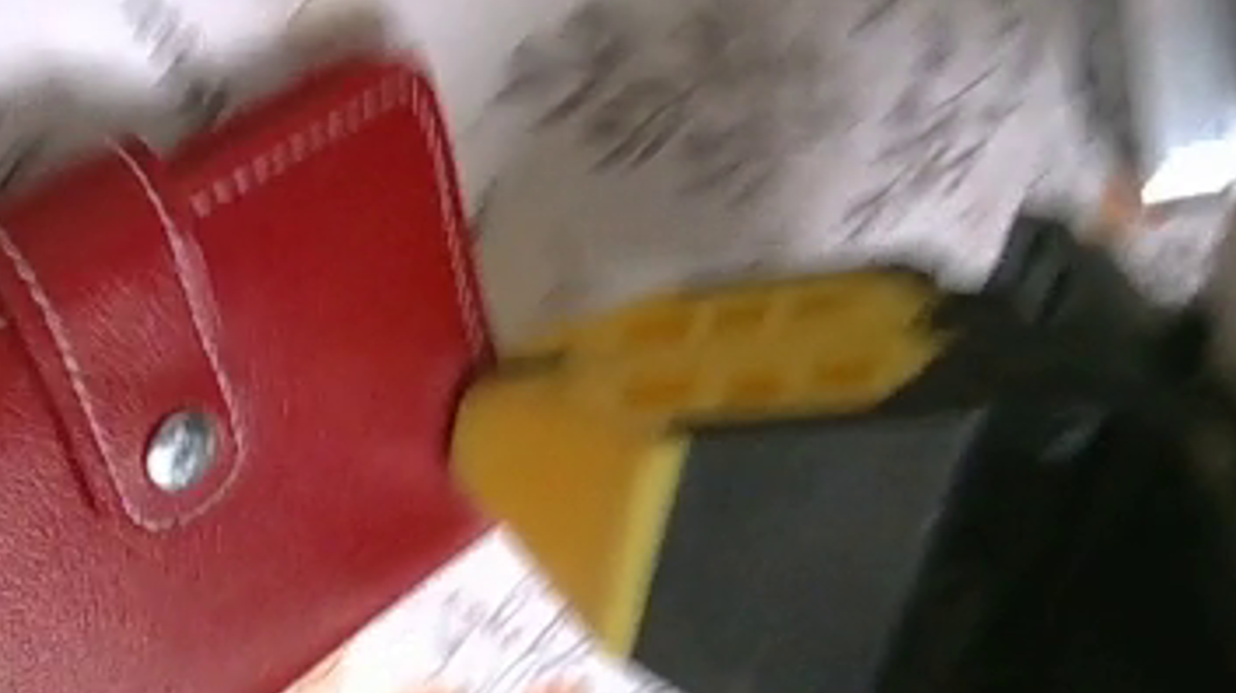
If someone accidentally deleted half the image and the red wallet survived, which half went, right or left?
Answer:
right
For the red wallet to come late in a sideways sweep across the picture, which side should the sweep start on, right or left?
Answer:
right
